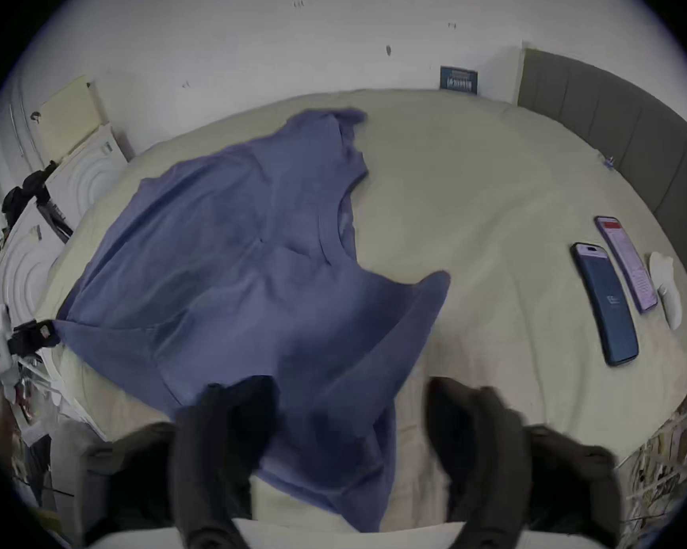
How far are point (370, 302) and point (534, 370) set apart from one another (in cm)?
14.4

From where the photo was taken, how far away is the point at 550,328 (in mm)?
129

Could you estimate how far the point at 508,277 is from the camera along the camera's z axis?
162 mm

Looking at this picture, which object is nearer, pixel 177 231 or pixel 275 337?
pixel 275 337

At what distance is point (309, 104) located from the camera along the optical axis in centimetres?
60.9

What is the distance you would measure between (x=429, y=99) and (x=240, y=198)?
2.217 feet

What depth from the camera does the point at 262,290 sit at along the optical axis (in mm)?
219

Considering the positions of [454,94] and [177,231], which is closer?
[177,231]

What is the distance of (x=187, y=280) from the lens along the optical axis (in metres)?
0.201

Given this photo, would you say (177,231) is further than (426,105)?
No

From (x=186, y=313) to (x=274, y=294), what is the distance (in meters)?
0.092

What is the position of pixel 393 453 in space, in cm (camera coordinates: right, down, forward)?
(3.0, 11.1, 10.8)

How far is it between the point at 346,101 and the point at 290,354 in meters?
0.724

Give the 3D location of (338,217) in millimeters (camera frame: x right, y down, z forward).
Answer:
(-5, -58, 225)

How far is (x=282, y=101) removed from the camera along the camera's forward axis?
77.6cm

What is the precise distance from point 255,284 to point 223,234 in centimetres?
7.6

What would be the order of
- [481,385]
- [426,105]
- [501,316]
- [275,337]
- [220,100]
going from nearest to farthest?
[481,385]
[501,316]
[275,337]
[426,105]
[220,100]

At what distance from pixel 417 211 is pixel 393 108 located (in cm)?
43.9

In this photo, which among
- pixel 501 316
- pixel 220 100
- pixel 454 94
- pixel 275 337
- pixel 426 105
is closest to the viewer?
pixel 501 316

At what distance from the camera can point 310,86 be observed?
2.495 feet

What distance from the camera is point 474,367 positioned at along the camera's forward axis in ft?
0.421

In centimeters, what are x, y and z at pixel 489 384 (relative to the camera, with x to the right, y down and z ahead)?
(9.9, 7.5, 12.0)

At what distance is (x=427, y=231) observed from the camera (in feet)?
0.660
